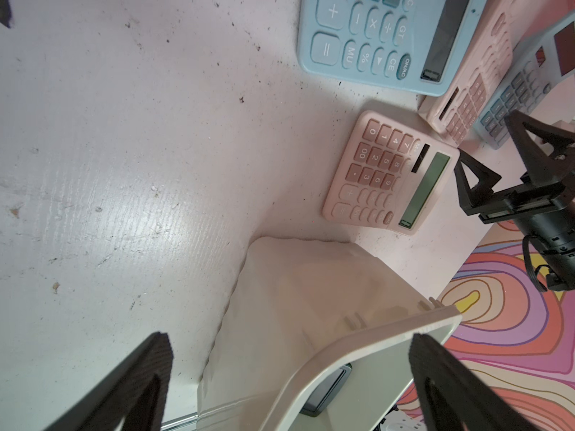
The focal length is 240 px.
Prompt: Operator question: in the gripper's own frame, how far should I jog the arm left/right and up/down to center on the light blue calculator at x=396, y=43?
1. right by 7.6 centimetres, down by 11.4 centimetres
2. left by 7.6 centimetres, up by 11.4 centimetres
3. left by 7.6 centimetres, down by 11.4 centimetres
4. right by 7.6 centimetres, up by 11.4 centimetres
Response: 4. right by 7.6 centimetres, up by 11.4 centimetres

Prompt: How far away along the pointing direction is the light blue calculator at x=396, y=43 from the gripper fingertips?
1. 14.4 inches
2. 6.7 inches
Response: 2. 6.7 inches

